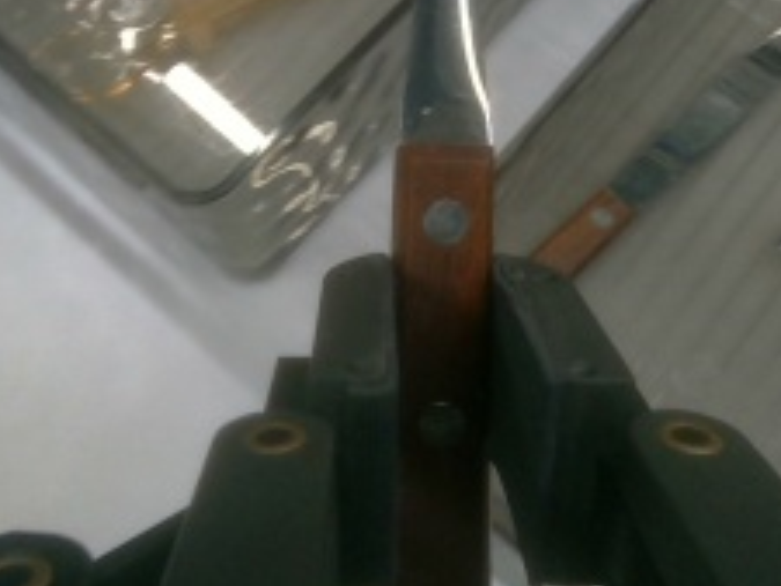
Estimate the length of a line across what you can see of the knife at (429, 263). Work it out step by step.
Actual size ≈ 1.1 cm
Endpoints: (392, 262), (485, 265)
Size in the image = √((485 − 392)² + (265 − 262)²) = 93 px
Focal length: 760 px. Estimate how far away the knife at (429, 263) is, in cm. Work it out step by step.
Distance = focal length × actual size ÷ size in the image = 760 × 1.1 ÷ 93 = 9.0 cm
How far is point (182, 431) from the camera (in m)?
0.226
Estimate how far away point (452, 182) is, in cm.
8.7
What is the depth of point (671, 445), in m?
0.066
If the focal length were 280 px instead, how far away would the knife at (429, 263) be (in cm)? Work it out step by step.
Distance = focal length × actual size ÷ size in the image = 280 × 1.1 ÷ 93 = 3.3 cm
